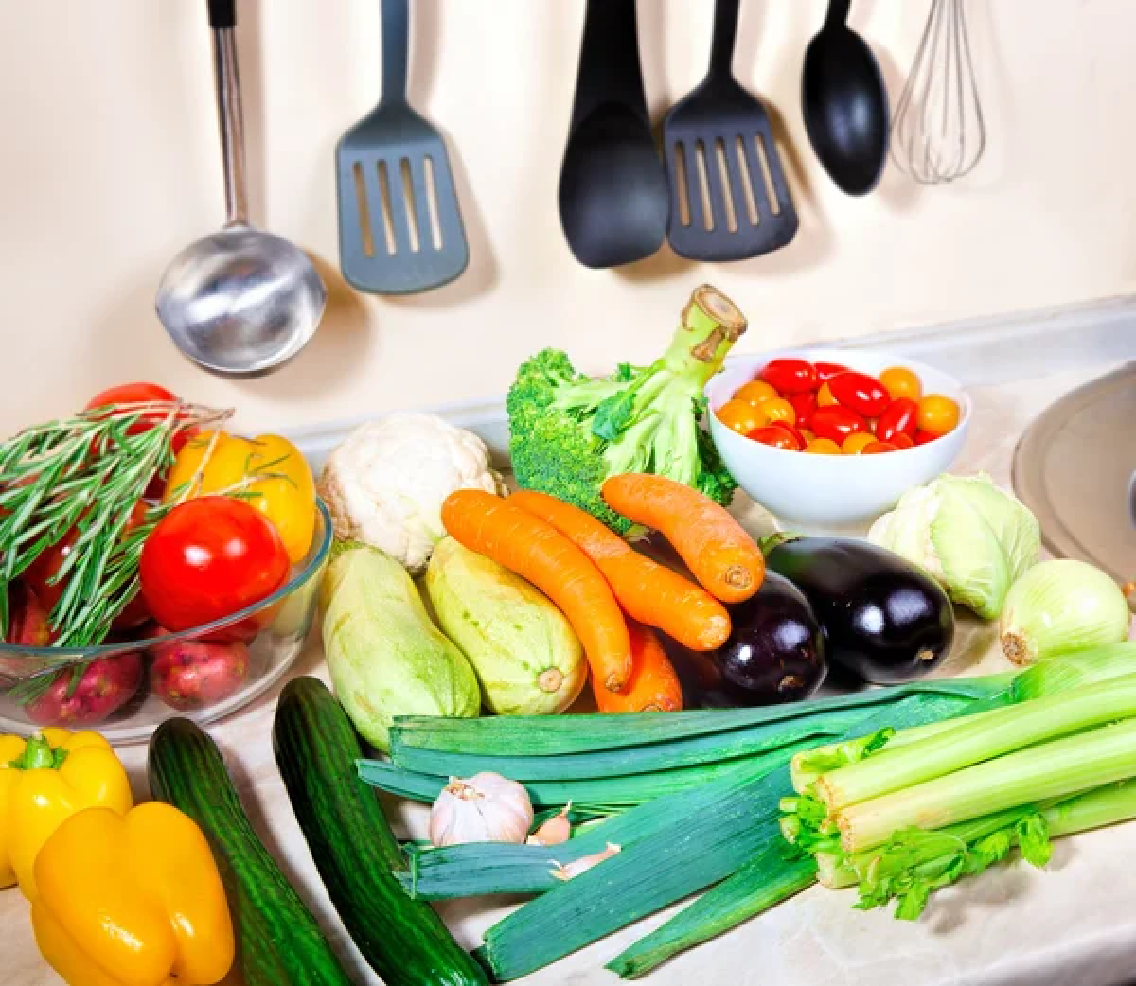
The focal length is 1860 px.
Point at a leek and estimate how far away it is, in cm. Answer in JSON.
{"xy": [646, 723], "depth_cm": 101.5}
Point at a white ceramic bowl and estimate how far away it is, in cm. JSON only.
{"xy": [832, 474], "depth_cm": 118.3}
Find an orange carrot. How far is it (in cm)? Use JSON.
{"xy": [637, 576], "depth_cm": 109.8}
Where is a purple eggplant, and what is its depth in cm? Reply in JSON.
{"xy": [868, 604], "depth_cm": 108.2}
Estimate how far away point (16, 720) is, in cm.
106.2
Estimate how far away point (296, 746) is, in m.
1.03
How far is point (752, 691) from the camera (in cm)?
105.8
